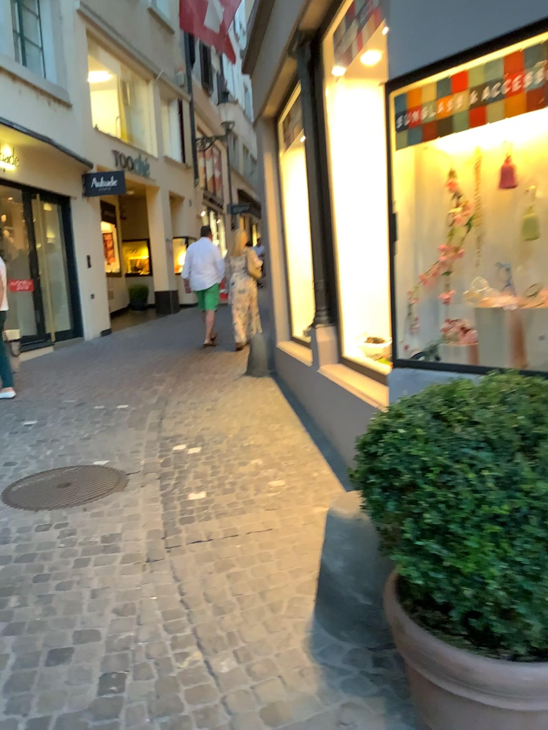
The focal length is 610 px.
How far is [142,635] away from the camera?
219 cm

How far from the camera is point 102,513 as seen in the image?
3275mm

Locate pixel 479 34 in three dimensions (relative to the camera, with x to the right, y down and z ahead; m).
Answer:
(0.61, -0.95, 1.78)

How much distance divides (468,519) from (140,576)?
1838 mm

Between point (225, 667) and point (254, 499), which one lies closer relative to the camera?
point (225, 667)

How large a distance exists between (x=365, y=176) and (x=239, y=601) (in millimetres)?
3013

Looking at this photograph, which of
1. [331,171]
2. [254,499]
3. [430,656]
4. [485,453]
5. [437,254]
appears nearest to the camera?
[485,453]

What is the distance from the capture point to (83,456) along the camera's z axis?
13.8 feet

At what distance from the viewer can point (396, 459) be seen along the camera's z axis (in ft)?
4.39

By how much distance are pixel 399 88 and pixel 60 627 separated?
228 centimetres

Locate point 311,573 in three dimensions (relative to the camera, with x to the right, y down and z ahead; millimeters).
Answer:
(162, 912, 2557)

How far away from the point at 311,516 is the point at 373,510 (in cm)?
182

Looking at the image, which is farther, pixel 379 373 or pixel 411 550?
pixel 379 373

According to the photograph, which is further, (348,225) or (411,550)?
(348,225)

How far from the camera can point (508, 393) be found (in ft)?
4.80

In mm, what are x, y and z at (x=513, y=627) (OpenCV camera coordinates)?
(487, 547, 1226)

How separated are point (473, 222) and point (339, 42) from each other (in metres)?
2.44

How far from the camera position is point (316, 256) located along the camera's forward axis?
4414 mm

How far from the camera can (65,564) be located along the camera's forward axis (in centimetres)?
272

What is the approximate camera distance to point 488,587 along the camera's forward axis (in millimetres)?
1147

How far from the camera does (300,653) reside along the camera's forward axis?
80.4 inches

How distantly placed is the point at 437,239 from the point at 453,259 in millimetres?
102

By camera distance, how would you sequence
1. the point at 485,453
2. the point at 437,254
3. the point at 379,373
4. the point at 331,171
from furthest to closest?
the point at 331,171, the point at 379,373, the point at 437,254, the point at 485,453
